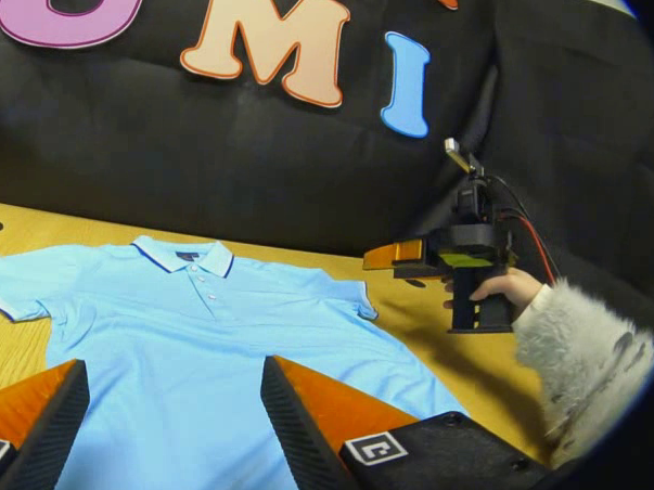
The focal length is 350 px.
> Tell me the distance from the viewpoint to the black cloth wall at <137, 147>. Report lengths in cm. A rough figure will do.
49 centimetres.
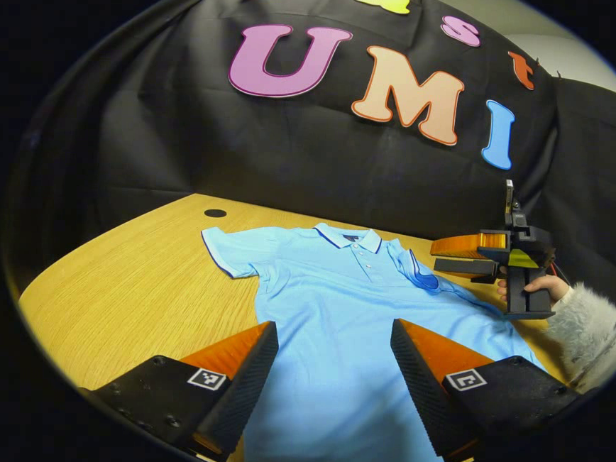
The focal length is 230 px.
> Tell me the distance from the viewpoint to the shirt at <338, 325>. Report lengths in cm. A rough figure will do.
24 centimetres.
